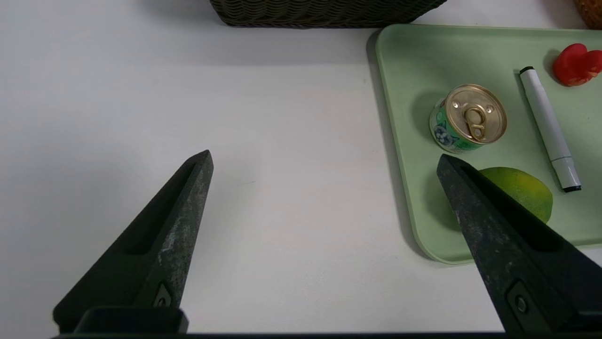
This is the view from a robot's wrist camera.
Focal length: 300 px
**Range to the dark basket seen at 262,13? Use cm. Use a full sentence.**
The camera is separated from the dark basket seen at 262,13 by 30.6 centimetres.

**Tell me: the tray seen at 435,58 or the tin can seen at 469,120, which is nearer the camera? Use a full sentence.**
Between the tray seen at 435,58 and the tin can seen at 469,120, the lens is nearest to the tin can.

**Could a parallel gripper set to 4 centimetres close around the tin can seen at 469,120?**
Nope

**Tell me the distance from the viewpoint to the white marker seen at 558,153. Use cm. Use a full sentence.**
In this image, the depth of the white marker seen at 558,153 is roughly 32.5 centimetres.

